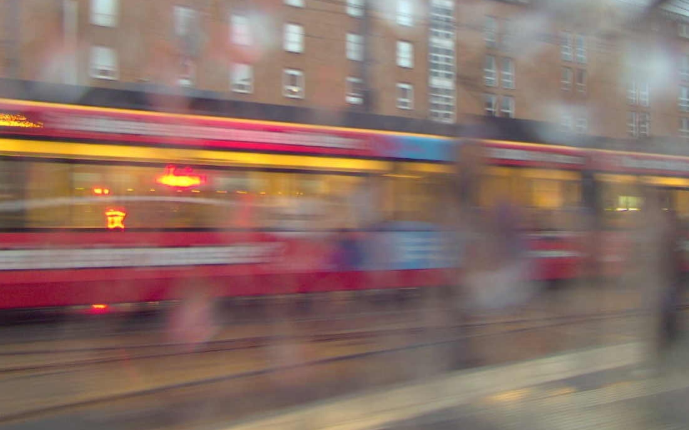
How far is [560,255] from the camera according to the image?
42.5 ft

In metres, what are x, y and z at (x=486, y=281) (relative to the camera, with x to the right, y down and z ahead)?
(2.89, 1.31, 12.62)

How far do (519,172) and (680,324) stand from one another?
6930 mm

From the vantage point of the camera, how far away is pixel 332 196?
411 inches

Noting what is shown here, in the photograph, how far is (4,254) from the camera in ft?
26.7

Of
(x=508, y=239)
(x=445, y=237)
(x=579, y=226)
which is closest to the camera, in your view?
(x=445, y=237)

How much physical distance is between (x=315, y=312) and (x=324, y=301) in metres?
0.38

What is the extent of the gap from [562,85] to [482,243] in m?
41.5

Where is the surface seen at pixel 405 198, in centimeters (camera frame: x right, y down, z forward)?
(110, -29, 1118)

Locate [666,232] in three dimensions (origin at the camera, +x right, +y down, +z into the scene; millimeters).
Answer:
(2899, 149, 5571)

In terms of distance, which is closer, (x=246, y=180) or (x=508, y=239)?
(x=246, y=180)

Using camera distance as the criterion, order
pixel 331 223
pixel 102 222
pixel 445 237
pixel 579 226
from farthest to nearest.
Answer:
pixel 579 226
pixel 445 237
pixel 331 223
pixel 102 222

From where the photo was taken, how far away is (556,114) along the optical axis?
48617 millimetres

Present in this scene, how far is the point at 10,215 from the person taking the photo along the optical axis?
818cm

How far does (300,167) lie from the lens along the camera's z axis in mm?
10243

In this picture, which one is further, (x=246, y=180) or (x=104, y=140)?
(x=246, y=180)

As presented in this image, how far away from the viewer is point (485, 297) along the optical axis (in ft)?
40.1

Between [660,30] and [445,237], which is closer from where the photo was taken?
[660,30]

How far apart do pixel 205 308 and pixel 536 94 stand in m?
43.1

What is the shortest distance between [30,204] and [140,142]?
167cm

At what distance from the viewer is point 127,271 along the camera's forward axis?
29.1 feet

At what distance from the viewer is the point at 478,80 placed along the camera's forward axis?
44916 millimetres

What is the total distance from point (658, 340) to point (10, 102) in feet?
26.8
